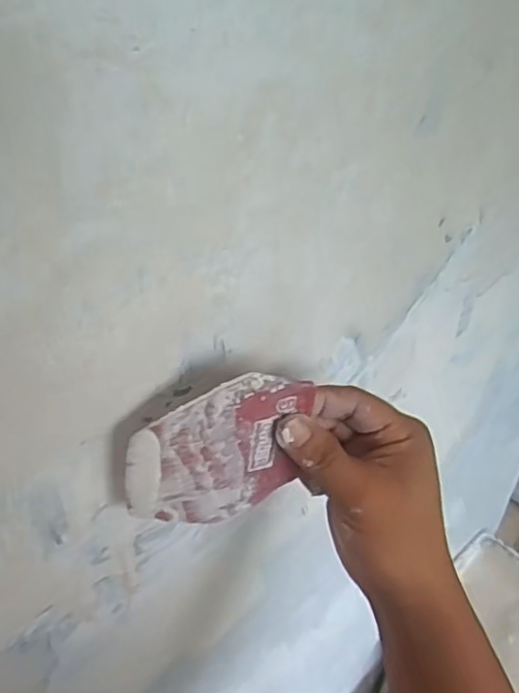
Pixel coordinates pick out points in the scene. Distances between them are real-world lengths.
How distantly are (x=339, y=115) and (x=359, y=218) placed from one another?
71 mm

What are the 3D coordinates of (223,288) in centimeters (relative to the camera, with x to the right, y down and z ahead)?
(-1.9, -3.0, 31.7)

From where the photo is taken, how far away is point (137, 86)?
230mm

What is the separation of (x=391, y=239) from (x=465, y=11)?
133 mm

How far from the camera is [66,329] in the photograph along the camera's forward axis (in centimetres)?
26.0

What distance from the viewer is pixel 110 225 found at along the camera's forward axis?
0.25m

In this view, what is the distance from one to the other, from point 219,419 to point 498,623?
2.825 ft

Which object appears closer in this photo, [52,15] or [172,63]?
[52,15]

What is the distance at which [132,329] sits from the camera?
0.29 meters

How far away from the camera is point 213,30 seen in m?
0.24

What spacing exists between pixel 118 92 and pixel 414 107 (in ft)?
0.63

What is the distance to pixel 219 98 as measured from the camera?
256mm

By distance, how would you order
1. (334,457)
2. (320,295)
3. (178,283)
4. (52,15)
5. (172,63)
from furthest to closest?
(320,295)
(334,457)
(178,283)
(172,63)
(52,15)

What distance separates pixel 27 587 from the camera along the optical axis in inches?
12.74

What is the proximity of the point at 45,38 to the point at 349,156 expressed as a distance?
0.18 metres

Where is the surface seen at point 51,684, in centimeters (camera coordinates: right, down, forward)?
(-12.8, 20.9, 38.4)

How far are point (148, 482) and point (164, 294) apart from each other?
97 mm

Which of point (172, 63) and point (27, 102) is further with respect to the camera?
point (172, 63)

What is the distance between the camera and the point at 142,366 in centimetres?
30.4

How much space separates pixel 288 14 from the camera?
10.25 inches

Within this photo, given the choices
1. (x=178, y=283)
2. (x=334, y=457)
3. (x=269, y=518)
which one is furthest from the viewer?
(x=269, y=518)

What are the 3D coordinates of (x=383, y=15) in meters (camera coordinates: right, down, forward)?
(0.060, -0.159, 0.299)
